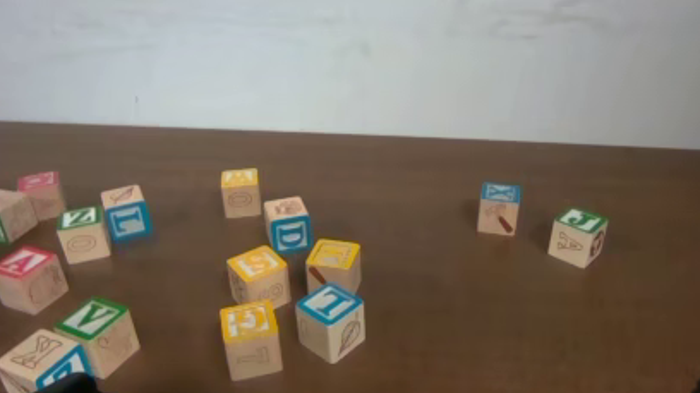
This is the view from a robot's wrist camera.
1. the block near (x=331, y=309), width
Just about 4.6 cm.
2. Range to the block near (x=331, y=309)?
The camera is 32.8 cm from the block near (x=331, y=309).
